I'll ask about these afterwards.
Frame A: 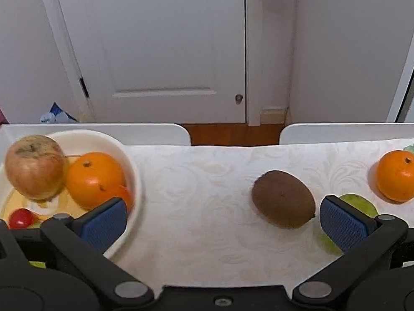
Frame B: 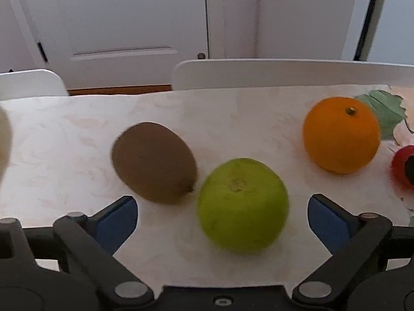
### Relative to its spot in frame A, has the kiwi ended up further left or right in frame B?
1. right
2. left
2. left

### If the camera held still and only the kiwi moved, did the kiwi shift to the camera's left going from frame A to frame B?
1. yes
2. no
1. yes

